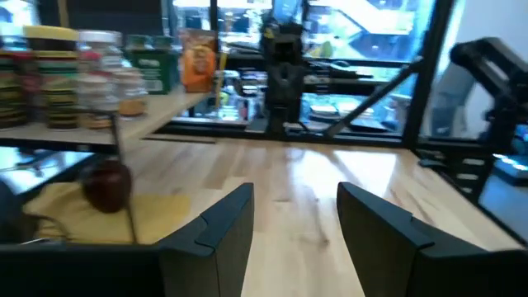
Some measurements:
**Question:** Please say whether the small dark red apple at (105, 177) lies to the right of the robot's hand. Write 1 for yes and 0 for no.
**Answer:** 0

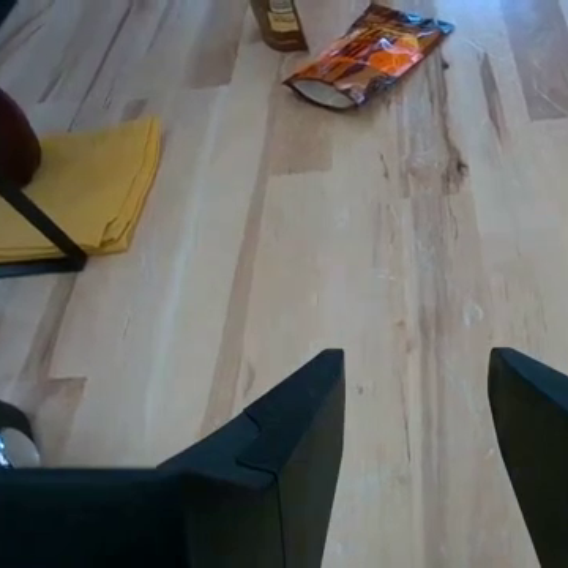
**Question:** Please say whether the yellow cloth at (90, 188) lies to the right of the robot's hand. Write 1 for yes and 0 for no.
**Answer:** 0

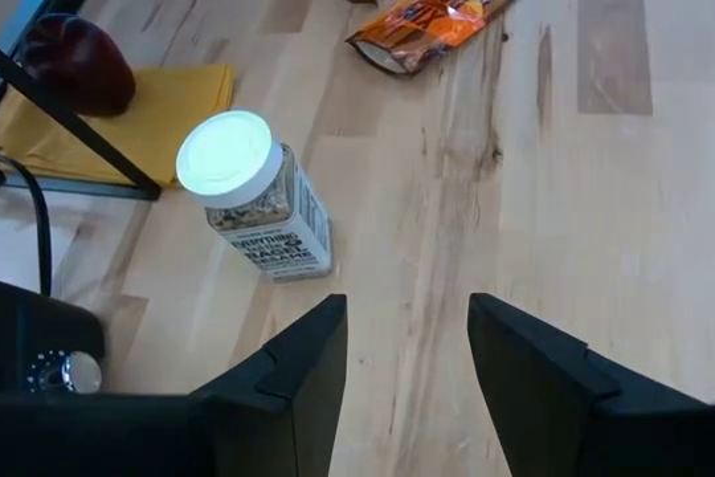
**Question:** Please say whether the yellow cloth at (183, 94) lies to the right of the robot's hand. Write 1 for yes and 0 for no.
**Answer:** 0

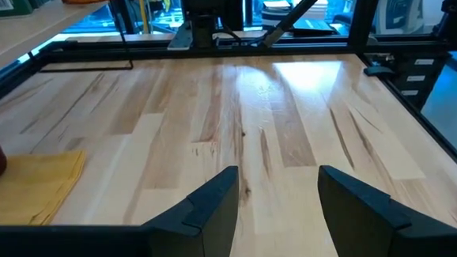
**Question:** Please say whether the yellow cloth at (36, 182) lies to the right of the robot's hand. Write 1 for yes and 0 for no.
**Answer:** 0

